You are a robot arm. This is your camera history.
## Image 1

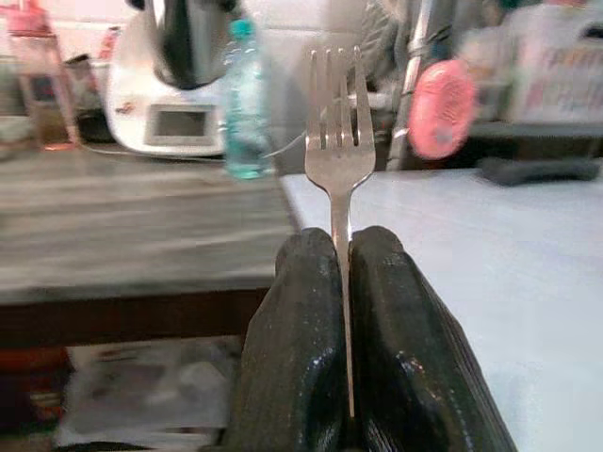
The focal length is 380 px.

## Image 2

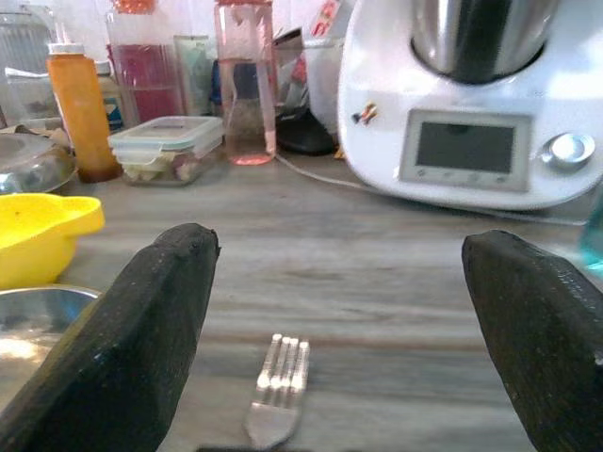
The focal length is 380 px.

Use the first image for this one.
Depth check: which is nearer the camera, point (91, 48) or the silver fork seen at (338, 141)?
The silver fork seen at (338, 141) is the nearer one.

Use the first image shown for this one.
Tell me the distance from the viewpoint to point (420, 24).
Looks like 605 mm.

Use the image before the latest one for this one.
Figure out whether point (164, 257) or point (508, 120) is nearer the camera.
It looks like point (164, 257) is nearer.

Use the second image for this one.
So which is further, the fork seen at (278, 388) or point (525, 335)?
Probably the fork seen at (278, 388).

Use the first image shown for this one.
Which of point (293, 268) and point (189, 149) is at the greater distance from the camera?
I'd go with point (189, 149).

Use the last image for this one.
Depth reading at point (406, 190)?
Maybe 384 mm.

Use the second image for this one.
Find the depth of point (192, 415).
184 mm from the camera.

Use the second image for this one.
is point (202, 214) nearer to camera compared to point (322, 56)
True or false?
True

